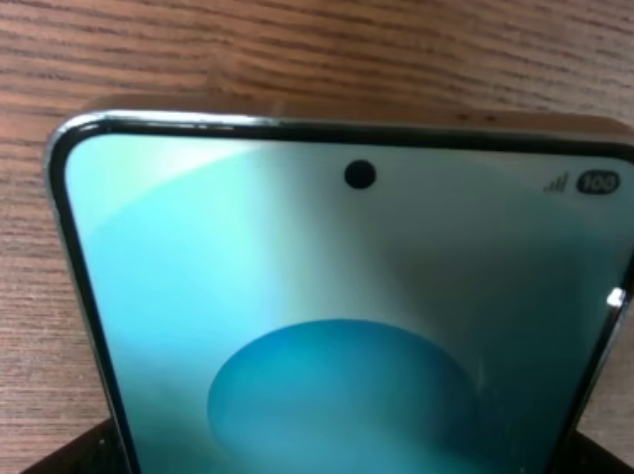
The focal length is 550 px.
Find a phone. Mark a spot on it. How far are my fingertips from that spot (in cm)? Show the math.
Where the fingertips would meet: at (336, 449), depth ≈ 9.5 cm
Phone: at (359, 269), depth ≈ 6.7 cm
Ahead = object depth − fingertip depth = 6.7 − 9.5 = -2.8 cm
Right of the fingertips ≈ 0.3 cm
Down from the fingertips ≈ -3.2 cm
Distance = √(ahead² + right² + down²) = √((-2.8)² + 0.3² + (-3.2)²) = 4.3 cm
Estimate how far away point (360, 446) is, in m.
0.08
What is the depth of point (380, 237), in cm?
6.5
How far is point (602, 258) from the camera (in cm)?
6.7
